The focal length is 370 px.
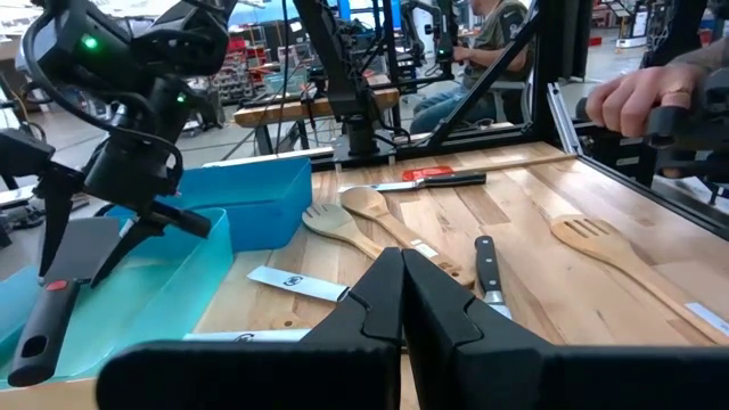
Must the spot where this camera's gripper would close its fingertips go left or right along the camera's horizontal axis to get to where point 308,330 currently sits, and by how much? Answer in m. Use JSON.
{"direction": "left", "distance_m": 0.063}

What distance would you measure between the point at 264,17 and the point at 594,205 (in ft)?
12.56

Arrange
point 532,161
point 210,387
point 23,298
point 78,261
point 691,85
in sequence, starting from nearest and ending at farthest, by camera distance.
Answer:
point 210,387 < point 691,85 < point 78,261 < point 23,298 < point 532,161

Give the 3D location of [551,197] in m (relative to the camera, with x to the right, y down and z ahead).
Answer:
(0.263, -0.015, 0.523)

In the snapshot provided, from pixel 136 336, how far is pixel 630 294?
0.41 meters

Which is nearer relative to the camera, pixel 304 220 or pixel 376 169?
pixel 304 220

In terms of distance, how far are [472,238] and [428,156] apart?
0.35 meters

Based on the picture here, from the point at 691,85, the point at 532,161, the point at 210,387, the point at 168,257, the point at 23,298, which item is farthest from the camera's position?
the point at 532,161

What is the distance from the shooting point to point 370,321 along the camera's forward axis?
6.5 cm

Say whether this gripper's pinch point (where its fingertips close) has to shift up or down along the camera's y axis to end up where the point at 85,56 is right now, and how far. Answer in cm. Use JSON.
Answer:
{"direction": "up", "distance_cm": 14.0}

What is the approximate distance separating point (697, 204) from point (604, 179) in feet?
0.39

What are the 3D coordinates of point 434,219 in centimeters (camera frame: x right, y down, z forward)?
(9.3, 1.5, 50.9)

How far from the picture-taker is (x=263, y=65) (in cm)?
371.5

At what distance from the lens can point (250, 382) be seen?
0.04m

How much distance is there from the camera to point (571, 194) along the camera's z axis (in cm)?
52.2

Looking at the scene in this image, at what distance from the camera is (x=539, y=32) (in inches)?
26.13

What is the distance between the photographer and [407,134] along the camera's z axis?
0.82 m

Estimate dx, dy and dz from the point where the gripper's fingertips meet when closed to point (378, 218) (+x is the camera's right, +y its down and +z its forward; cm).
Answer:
(0.6, -0.5, 41.1)

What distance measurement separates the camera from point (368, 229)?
0.51 metres

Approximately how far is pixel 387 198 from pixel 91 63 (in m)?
0.41

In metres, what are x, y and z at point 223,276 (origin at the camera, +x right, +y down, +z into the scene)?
(-0.168, 0.080, 0.432)

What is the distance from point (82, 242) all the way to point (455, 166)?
0.57 meters

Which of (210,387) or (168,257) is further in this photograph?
(168,257)

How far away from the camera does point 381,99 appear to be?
2.738ft

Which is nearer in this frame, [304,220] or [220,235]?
[220,235]

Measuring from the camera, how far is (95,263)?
341mm

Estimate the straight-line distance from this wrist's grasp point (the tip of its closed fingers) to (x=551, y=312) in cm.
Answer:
26.6
